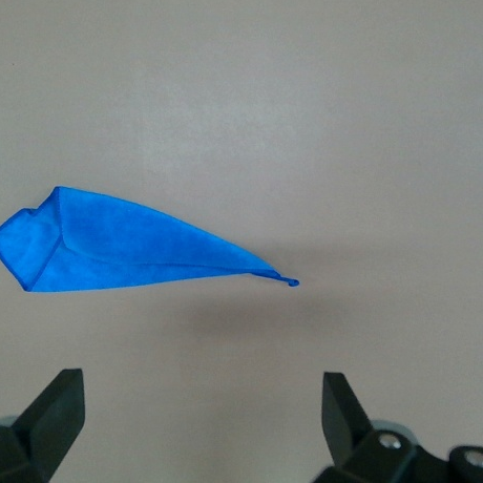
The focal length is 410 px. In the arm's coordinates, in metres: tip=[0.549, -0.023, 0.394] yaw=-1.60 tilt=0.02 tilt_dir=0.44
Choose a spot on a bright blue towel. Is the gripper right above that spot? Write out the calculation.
Bright blue towel: at (85, 240)
Going straight down, the gripper lands at: (225, 247)
Offset right in the picture ≈ -0.187 m
Offset up in the picture ≈ 0.013 m
Picture right, in the arm's axes = (cos(yaw), sin(yaw)) = (cos(-1.60), sin(-1.60)) = (-0.029, -1.000)
Picture up, in the arm's axes = (-sin(yaw), cos(yaw)) = (1.000, -0.029)
Move = offset right · picture right + offset up · picture up = -0.187 · (-0.029, -1.000) + 0.013 · (1.000, -0.029) = (0.018, 0.187) m
New position = tip + move = (0.549, -0.023) + (0.018, 0.187) = (0.567, 0.164) m
Length of the move = √(0.018² + 0.187²) = 0.188 m
Lined up (within 0.02 m)? 0.188 ≥ 0.02, so no
